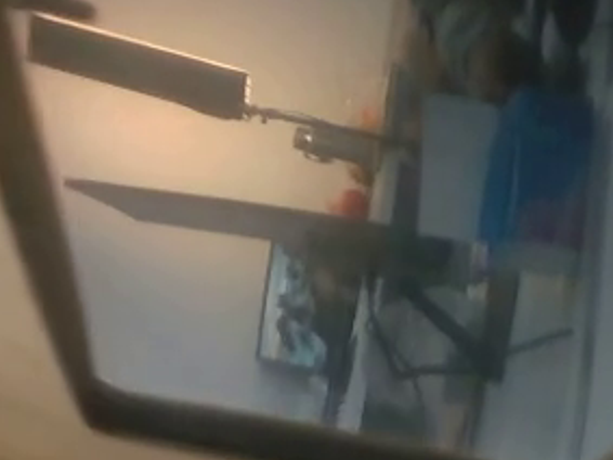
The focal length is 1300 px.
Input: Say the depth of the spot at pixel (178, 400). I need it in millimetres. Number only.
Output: 187
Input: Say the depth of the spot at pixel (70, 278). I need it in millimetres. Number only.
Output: 151
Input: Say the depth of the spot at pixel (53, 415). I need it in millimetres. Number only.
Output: 196
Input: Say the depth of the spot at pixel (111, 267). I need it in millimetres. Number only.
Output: 150
